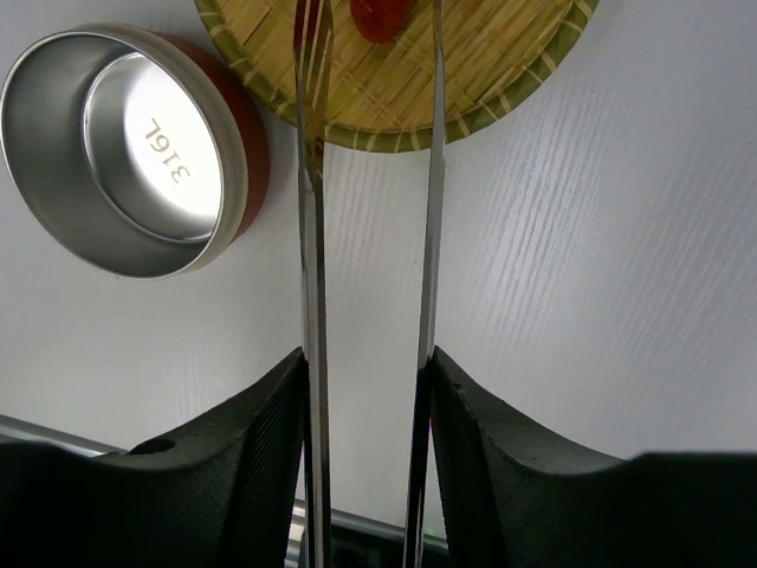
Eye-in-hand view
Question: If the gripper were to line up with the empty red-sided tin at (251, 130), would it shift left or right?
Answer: Left

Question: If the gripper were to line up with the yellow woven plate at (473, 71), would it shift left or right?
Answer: Right

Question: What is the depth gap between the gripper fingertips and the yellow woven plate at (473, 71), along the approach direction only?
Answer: Approximately 122 mm

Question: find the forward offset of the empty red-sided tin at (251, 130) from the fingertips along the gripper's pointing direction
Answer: Approximately 118 mm

